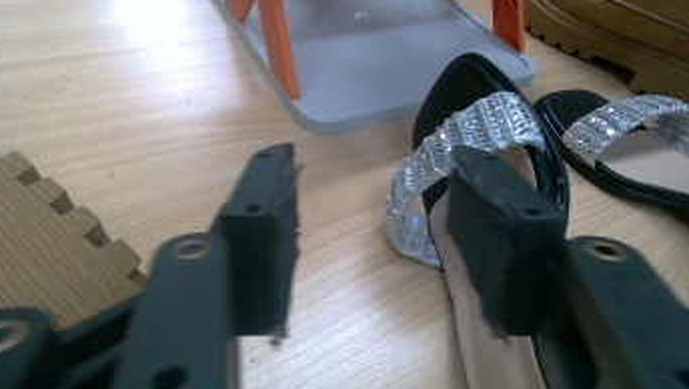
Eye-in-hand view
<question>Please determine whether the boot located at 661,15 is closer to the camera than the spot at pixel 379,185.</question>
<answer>No.</answer>
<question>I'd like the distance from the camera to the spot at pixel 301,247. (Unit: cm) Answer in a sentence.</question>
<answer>The distance from the camera to the spot at pixel 301,247 is 24.3 centimetres.</answer>
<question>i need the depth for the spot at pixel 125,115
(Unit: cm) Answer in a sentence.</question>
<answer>The camera sees the spot at pixel 125,115 at a depth of 28.6 centimetres.</answer>
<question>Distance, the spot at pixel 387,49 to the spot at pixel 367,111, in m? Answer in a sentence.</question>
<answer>As the crow flies, the spot at pixel 387,49 to the spot at pixel 367,111 is 0.095 metres.</answer>
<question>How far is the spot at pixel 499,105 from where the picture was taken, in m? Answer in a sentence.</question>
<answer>The distance from the camera to the spot at pixel 499,105 is 0.194 metres.</answer>
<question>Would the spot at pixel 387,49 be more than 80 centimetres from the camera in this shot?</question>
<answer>No.</answer>
